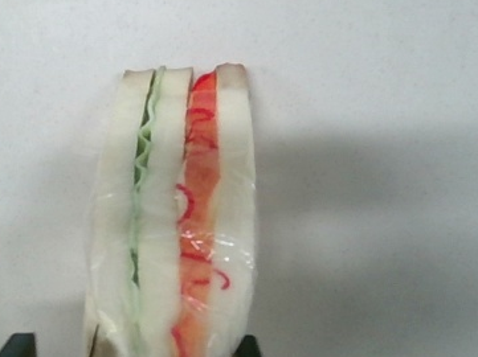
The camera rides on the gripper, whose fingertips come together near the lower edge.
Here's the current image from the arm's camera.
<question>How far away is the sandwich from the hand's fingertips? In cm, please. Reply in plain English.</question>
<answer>3.3 cm from the fingertips.</answer>
